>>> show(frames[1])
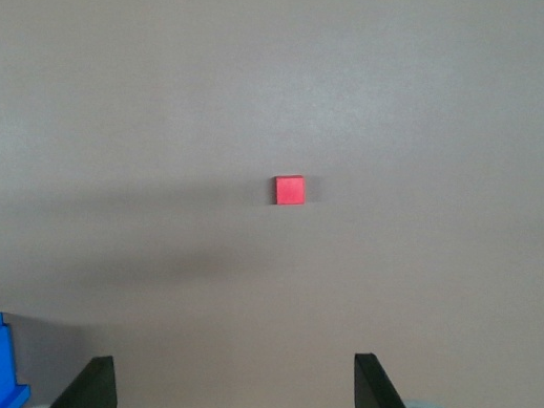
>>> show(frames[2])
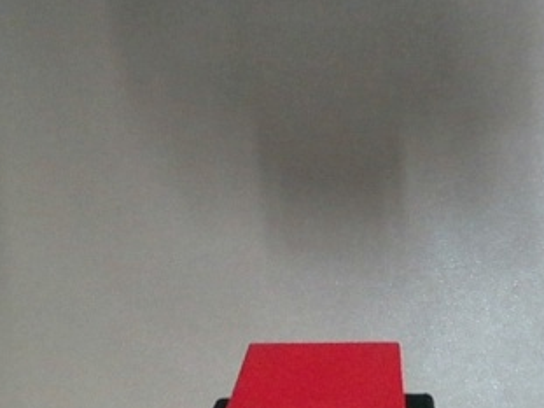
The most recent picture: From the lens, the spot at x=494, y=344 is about 24.1 centimeters away.
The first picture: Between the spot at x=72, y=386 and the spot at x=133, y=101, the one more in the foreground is the spot at x=72, y=386.
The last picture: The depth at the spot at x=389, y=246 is 24.2 centimeters.
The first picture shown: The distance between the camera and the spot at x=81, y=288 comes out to 56.7 centimeters.
